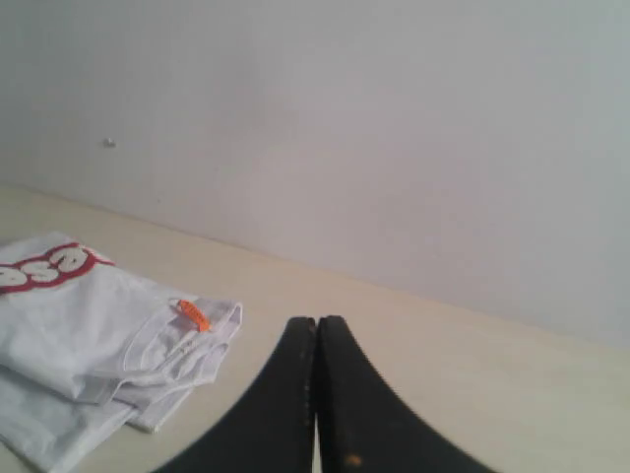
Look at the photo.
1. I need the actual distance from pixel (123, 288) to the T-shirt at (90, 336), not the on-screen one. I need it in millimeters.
82
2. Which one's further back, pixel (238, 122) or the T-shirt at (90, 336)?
pixel (238, 122)
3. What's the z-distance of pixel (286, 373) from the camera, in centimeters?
8.8
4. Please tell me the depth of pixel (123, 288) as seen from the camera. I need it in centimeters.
59.0
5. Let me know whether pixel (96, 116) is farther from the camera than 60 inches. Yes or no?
No.
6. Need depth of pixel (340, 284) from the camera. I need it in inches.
29.7
